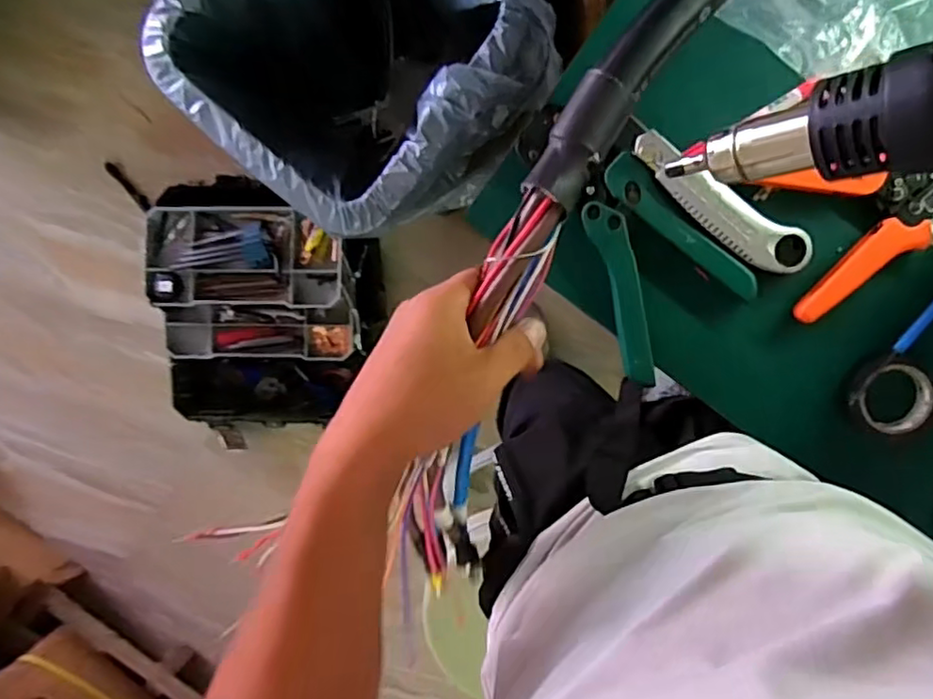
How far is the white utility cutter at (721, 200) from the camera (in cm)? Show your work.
Edge pixels: (632, 149), (807, 267)
Actual size across the line of sight ≈ 15.3 cm
Apparent size = √((807 − 632)² + (267 − 149)²) = 211 px
Focal length ≈ 630 px
Depth = focal length × actual size ÷ apparent size = 630 × 15.3 ÷ 211 = 45.7 cm
